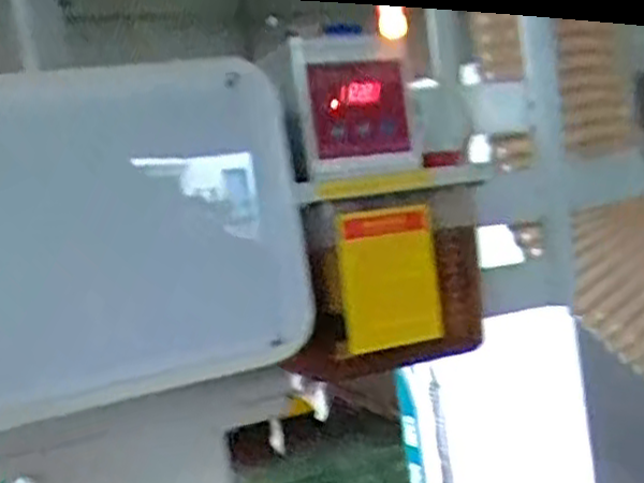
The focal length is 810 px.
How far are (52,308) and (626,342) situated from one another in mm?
577

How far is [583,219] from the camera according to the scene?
0.800m

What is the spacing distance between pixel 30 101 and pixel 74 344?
18.9cm

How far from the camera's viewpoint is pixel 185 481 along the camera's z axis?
0.641m

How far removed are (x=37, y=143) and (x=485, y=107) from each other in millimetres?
557

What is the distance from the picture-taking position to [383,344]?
58.2 centimetres

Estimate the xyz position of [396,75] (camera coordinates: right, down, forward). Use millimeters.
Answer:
(53, -118, 573)

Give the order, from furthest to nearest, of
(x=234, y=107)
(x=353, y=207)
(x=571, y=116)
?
(x=571, y=116) → (x=353, y=207) → (x=234, y=107)

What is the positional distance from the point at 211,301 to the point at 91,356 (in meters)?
0.125

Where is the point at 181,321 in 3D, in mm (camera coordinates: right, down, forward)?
(-101, 58, 586)

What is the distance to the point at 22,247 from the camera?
0.597 metres

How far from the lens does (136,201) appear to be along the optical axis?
547 mm

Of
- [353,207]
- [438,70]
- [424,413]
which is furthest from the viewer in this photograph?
[424,413]

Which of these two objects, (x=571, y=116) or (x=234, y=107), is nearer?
(x=234, y=107)

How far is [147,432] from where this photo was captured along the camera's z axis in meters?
0.630

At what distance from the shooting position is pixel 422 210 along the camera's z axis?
0.589 m

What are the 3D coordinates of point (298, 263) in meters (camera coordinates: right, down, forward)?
(-0.015, 0.015, 0.538)

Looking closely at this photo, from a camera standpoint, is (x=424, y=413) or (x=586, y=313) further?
(x=424, y=413)

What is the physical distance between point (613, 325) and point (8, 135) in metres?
0.605

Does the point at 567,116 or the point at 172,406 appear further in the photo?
the point at 567,116

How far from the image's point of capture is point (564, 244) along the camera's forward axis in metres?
0.813

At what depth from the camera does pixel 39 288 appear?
1.996 ft

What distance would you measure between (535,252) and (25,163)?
557 millimetres
